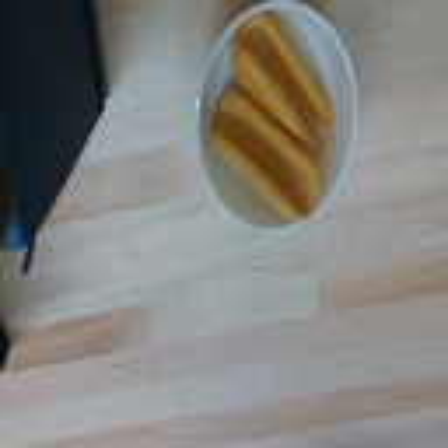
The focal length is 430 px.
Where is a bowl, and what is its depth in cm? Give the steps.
Location: (320, 47)
Edges: (197, 119), (355, 119)
Span in the image = 355 − 197 = 158 px
Real span ≈ 11.0 cm
Depth = focal length × real span ÷ span in the image = 430 × 11.0 ÷ 158 = 29.9 cm
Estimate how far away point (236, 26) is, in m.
0.287
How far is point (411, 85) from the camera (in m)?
0.333
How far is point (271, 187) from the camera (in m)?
0.298
